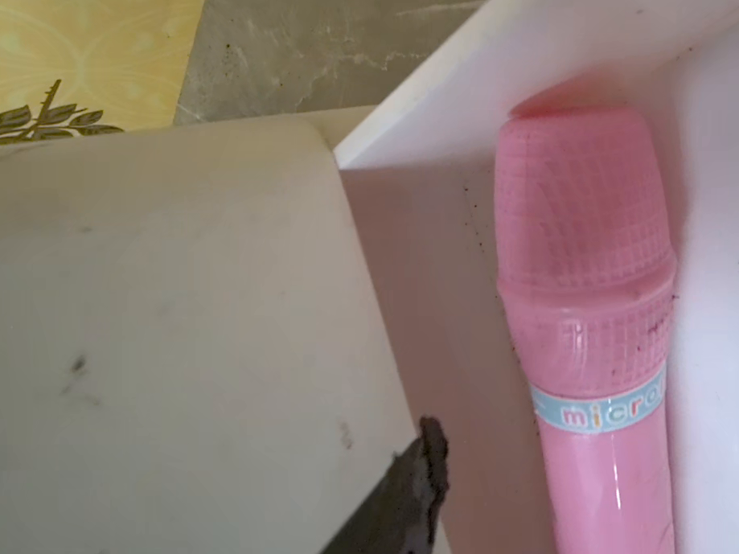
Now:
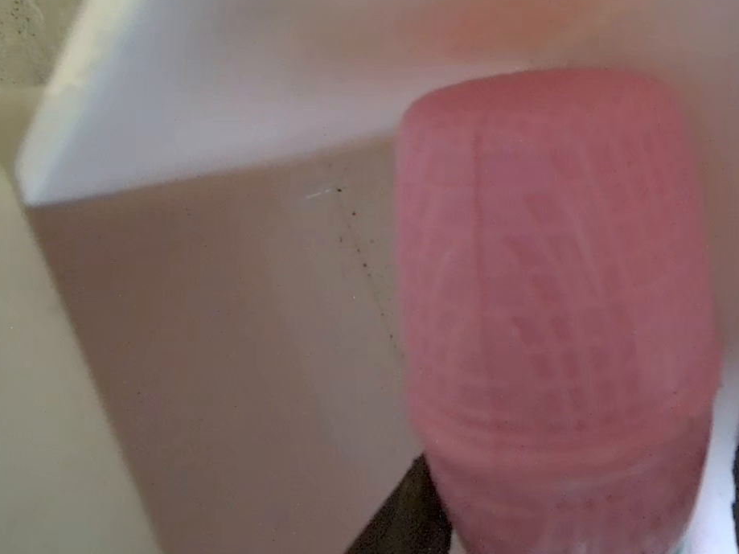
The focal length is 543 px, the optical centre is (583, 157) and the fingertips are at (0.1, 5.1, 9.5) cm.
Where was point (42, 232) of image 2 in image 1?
[345, 183]
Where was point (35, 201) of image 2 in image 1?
[343, 167]
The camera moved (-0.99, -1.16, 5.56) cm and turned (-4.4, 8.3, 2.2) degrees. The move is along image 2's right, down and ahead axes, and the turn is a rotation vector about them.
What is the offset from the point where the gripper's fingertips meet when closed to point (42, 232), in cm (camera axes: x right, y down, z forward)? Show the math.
Same point in image 1: (345, 183)
Lens distortion: small
With the camera's turn undone = (345, 183) rotated by (4.4, -8.3, -2.2) degrees = (245, 153)
Disparity in x = 245 − 42 = 203 px
Pixels from centre = 245 − 583 = -338 px
Depth = (focal length × move right − pixels from centre × move ahead) / disparity = (543 × (-0.99) − (-338) × 5.56) / 203 = (-537.57 − (-1879.28)) / 203 = 1341.71 / 203 = 6.6 cm
Right of the camera = (x − centre x) × depth / focal length = (42 − 583) × 6.6 / 543 = -6.6 cm
Down from the camera = (y − centre y) × depth / focal length = (232 − 157) × 6.6 / 543 = 0.9 cm
Offset = (right, down, depth) − fingertips = (-6.6, 0.9, 6.6) − (0.1, 5.1, 9.5) = (-6.7, -4.2, -2.9) cm
Would the fingertips close on that exact spot? no
